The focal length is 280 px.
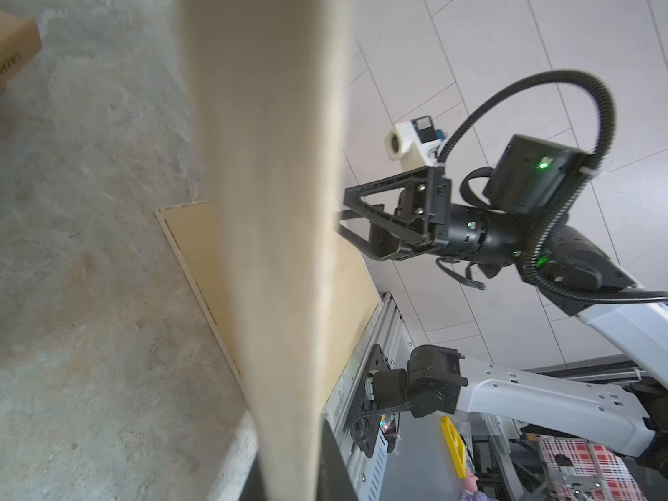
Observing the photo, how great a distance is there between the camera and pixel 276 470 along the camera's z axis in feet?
0.211

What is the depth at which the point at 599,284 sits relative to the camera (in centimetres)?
31.4

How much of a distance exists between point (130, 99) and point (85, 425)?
0.275m

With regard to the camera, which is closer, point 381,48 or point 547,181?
point 547,181

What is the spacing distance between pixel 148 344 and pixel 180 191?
0.150 m

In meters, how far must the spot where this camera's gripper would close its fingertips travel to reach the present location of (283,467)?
0.027

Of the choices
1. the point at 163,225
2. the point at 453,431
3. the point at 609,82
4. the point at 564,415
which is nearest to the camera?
the point at 163,225

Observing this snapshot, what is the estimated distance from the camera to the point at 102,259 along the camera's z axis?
7.84 inches

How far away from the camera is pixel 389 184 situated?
30.2 cm

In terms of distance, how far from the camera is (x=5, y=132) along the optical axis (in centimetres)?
17.0

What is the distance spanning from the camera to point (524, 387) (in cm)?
41.2

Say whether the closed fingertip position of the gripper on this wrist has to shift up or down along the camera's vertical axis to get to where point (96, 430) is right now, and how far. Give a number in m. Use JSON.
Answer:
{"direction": "down", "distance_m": 0.060}

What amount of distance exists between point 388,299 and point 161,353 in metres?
0.570

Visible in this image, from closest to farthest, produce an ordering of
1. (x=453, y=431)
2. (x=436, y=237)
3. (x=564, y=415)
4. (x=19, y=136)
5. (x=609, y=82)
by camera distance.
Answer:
(x=19, y=136)
(x=436, y=237)
(x=564, y=415)
(x=609, y=82)
(x=453, y=431)

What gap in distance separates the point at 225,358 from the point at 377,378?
0.287m

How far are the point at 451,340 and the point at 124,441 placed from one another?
2.508 feet

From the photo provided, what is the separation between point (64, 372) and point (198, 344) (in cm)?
10.0

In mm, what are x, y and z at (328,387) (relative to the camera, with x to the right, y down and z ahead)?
(-9, 181, 389)

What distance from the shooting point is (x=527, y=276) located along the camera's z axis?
34.1 cm

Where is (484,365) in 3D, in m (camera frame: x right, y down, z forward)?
(0.218, 0.161, 0.443)

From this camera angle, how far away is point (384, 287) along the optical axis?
30.69 inches

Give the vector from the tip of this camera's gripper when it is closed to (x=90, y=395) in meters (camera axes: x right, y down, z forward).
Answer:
(-0.154, 0.039, 0.075)

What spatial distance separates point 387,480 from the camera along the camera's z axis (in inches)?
17.48

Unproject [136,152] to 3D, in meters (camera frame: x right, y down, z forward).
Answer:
(-0.192, -0.090, 0.252)

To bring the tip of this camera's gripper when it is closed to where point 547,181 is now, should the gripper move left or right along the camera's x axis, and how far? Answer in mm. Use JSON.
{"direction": "right", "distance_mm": 219}

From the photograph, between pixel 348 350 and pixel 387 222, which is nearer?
pixel 387 222
